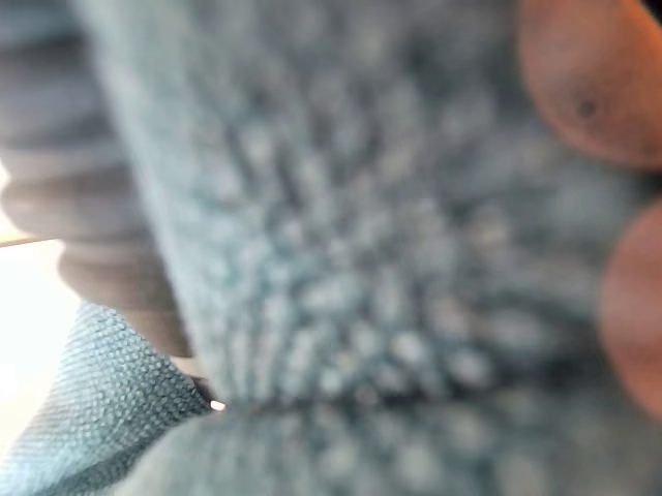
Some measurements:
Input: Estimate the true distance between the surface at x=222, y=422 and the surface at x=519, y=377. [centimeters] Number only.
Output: 5.6
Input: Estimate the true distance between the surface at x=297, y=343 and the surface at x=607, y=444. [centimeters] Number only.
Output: 4.7
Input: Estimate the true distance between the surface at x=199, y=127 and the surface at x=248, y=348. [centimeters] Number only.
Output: 4.2
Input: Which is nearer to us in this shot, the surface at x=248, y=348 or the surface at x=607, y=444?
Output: surface at x=607, y=444
